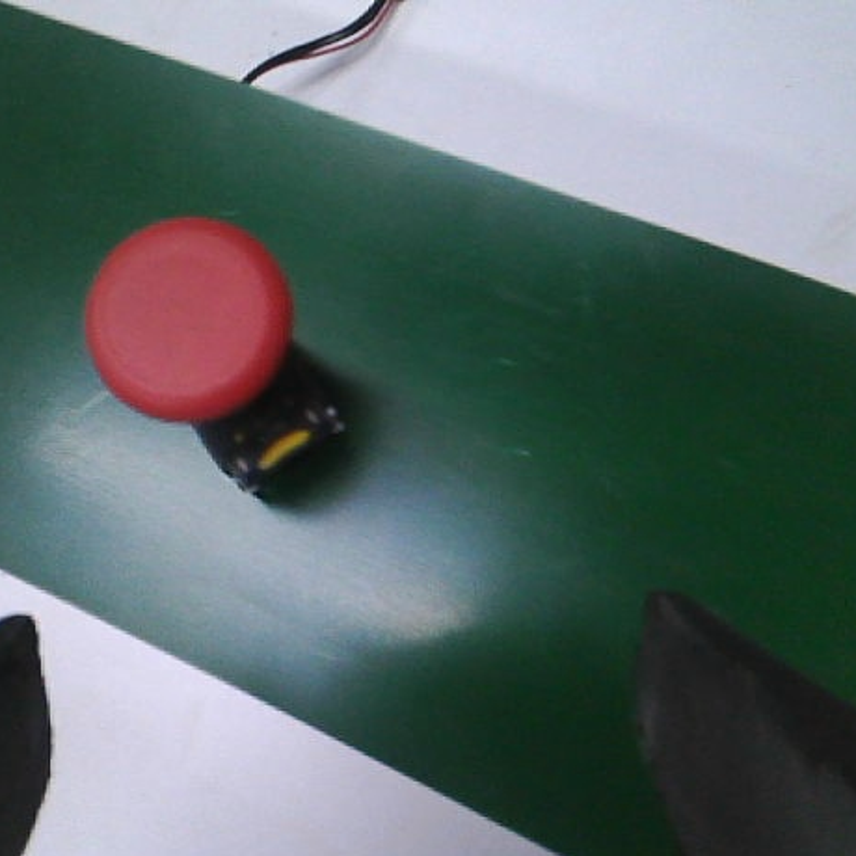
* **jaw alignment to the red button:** left: 28 millimeters and up: 35 millimeters
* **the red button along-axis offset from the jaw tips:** 58 millimeters
